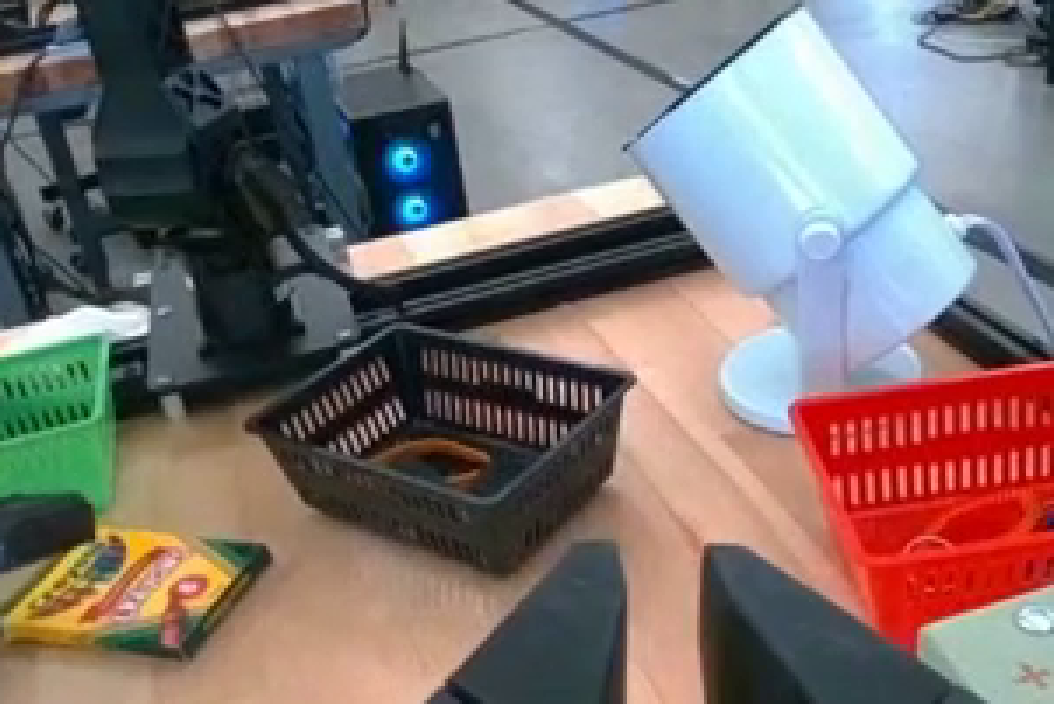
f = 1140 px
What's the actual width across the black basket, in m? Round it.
Around 0.17 m.
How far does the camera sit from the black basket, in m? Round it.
Around 0.61 m.
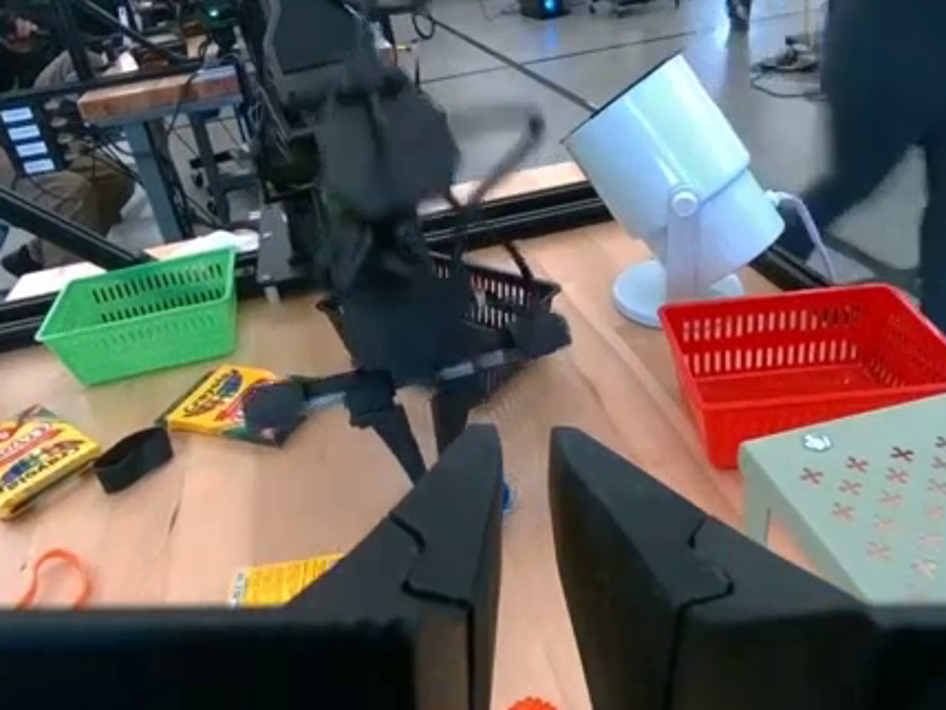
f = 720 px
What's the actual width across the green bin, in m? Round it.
Around 0.15 m.
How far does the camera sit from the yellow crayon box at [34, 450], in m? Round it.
Around 0.50 m.
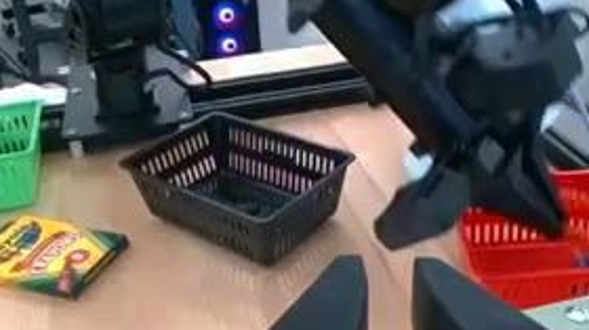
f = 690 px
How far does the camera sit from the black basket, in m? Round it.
Around 0.60 m.
